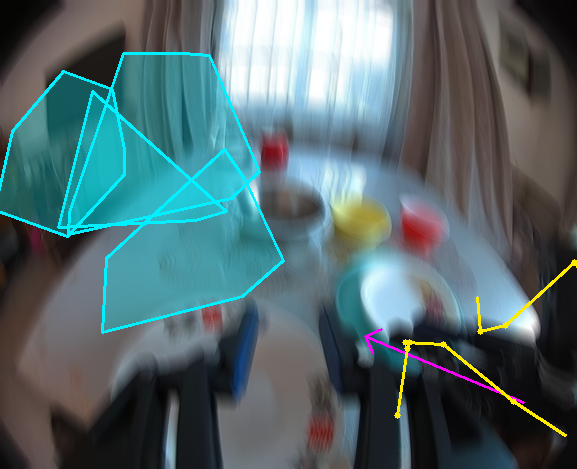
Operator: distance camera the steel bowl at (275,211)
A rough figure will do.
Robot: 407 millimetres
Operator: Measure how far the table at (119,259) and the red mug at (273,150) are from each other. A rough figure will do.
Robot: 523 millimetres
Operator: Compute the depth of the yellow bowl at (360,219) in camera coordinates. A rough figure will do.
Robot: 419 millimetres
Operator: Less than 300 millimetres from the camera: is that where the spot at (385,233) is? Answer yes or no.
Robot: no
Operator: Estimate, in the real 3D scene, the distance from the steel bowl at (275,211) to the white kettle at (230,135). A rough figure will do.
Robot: 418 millimetres
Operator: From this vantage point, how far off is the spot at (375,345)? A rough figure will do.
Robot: 213 millimetres
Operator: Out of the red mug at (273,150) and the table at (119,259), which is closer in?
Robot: the table
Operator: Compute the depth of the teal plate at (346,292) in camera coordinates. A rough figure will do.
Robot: 268 millimetres
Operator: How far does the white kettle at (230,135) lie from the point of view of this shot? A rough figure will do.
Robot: 639 millimetres
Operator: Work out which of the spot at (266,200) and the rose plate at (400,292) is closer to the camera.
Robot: the rose plate at (400,292)
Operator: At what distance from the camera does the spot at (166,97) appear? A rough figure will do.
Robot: 753 millimetres
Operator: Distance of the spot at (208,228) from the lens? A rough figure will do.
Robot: 369 millimetres
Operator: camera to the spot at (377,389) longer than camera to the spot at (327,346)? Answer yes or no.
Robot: no
